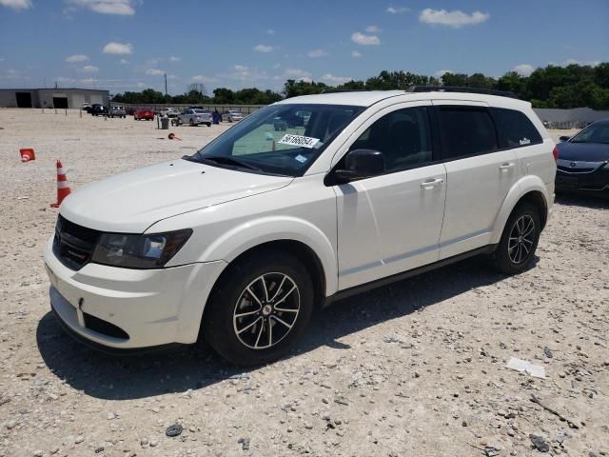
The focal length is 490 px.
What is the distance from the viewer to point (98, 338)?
10.1ft

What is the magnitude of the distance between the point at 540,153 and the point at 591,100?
266 ft

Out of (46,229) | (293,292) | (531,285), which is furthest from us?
(46,229)

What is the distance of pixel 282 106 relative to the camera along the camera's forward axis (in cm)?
465

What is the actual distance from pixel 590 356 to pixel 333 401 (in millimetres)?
2092

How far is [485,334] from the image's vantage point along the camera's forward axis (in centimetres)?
406

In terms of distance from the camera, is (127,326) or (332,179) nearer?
(127,326)

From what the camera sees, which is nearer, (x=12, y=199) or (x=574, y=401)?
(x=574, y=401)

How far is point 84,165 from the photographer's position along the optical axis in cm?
1334

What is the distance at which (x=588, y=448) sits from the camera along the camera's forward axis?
8.99 feet

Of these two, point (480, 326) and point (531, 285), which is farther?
point (531, 285)

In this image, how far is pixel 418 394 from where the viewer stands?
127 inches

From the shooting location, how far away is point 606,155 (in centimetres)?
906

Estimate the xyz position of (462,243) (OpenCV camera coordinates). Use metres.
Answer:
(1.50, 0.14, 4.64)

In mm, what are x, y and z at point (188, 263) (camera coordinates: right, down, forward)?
(-702, 211, 2973)

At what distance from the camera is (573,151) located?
9.59 meters

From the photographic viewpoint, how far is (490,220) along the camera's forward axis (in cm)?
483

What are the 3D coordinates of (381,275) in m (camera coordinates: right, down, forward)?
(0.63, 0.39, 4.04)

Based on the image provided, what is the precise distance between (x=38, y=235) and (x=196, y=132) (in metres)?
27.8

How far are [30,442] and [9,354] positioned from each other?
113 centimetres

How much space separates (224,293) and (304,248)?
690mm

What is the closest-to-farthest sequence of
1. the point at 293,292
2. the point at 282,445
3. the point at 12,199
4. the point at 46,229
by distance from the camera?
the point at 282,445 → the point at 293,292 → the point at 46,229 → the point at 12,199

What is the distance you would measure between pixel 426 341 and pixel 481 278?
5.64 ft
